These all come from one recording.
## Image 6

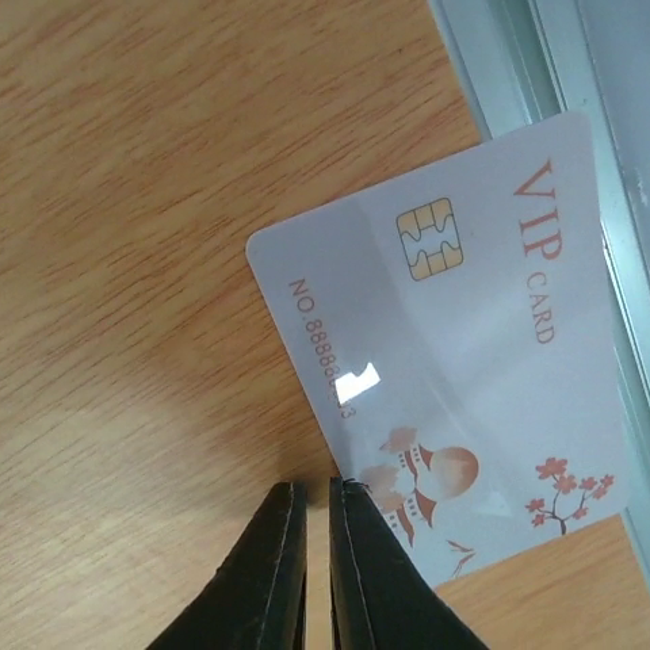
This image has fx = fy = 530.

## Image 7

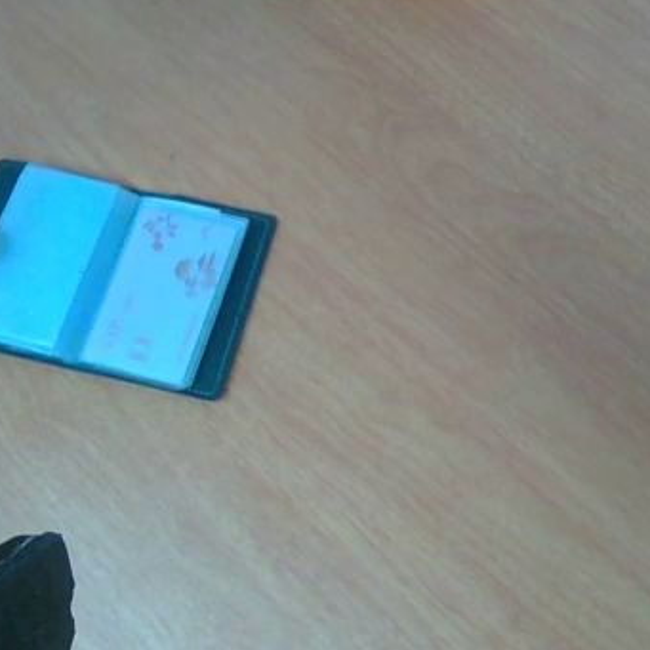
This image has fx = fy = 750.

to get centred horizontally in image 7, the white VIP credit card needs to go right.
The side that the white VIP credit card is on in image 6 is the right.
